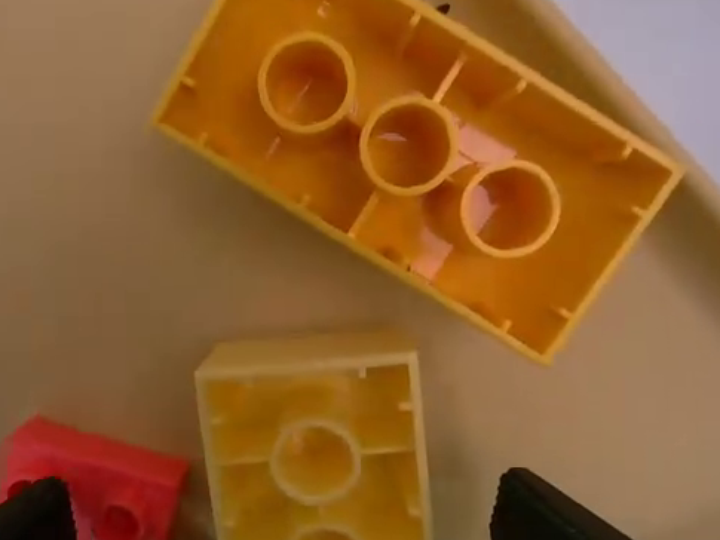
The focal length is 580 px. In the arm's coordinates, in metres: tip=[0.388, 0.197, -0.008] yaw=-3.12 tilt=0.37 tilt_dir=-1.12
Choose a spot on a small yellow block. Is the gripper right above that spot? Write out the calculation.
Small yellow block: at (316, 490)
Where the gripper would land: (284, 505)
Error right in the image ≈ 0.006 m
Error up in the image ≈ 0.008 m
Image right, in the arm's axes = (cos(yaw), sin(yaw)) = (cos(-3.12), sin(-3.12)) = (-1.000, -0.022)
Image up, in the arm's axes = (-sin(yaw), cos(yaw)) = (0.022, -1.000)
Move = error right * image right + error up * image up = 0.006 * (-1.000, -0.022) + 0.008 * (0.022, -1.000) = (-0.006, -0.008) m
Goal = tip + move = (0.388, 0.197) + (-0.006, -0.008) = (0.382, 0.189) m
Distance to move = sqrt((-0.006)^2 + (-0.008)^2) = 0.010 m
Lined up (within 0.02 m)? 0.010 < 0.02, so yes
